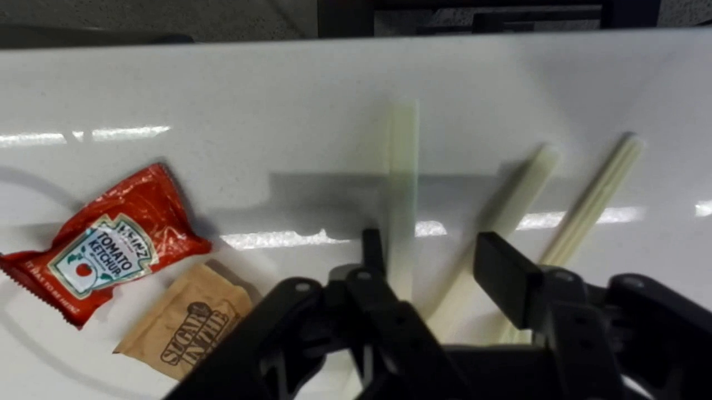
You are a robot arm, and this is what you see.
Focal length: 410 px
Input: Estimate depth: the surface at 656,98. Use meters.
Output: 0.159
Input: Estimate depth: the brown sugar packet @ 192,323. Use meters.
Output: 0.167
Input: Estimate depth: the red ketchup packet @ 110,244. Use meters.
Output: 0.152
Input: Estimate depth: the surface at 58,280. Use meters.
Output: 0.146
